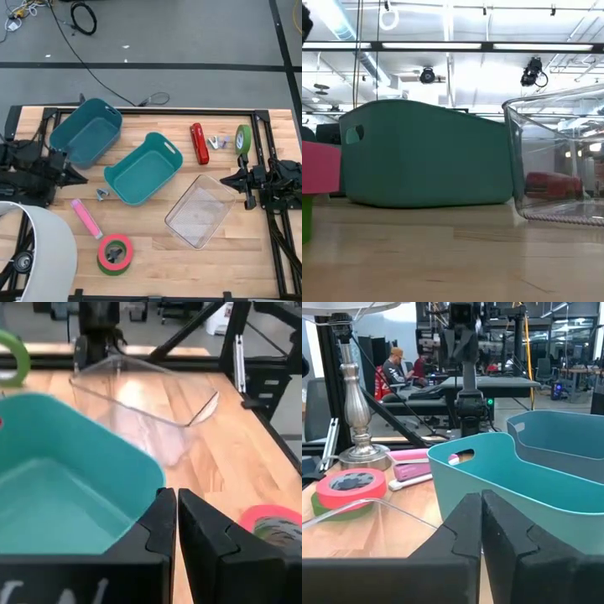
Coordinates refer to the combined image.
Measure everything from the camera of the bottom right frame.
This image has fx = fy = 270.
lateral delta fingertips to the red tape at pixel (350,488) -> 7.5 in to the left
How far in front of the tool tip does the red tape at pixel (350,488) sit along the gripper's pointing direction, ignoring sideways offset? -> 12.5 in
